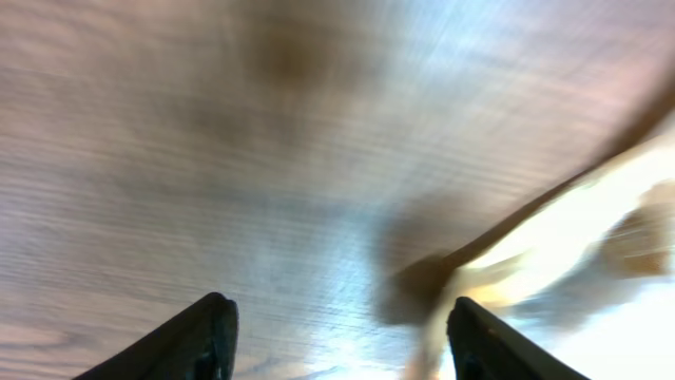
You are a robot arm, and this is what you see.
3D distance between the surface at [400, 88] and the surface at [312, 120]: 0.04 m
the surface at [151, 248] depth estimate: 0.16 m
lens-to-surface at [400, 88] distance: 0.13 m
the surface at [302, 292] camera range: 0.17 m
the surface at [438, 45] observed depth: 0.13 m
the surface at [312, 120] observed depth: 0.14 m
